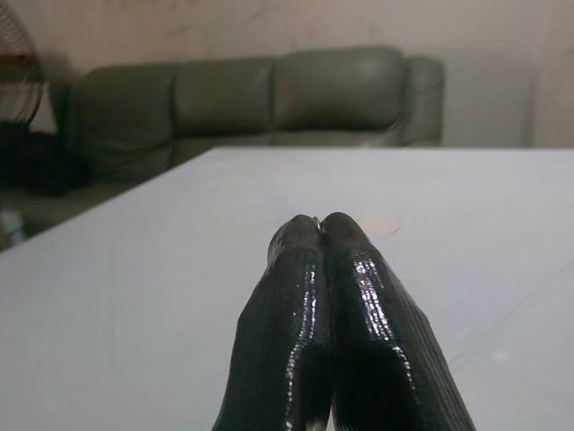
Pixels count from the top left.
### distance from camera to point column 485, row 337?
approximately 22.5cm

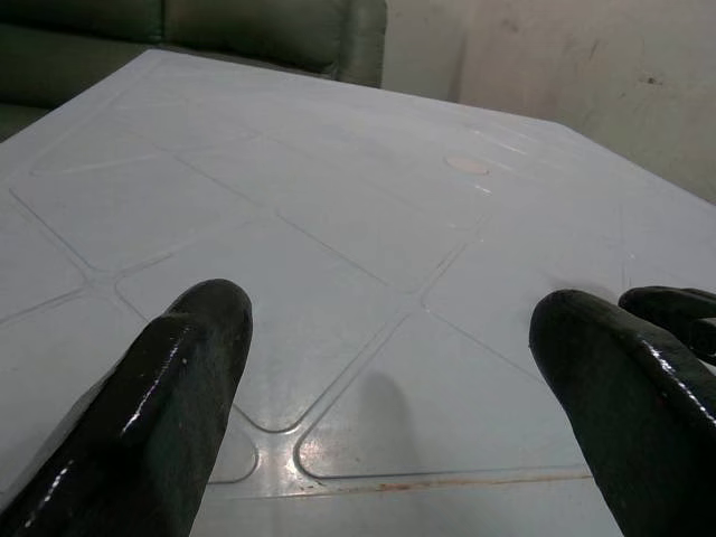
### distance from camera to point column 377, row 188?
approximately 36.6cm

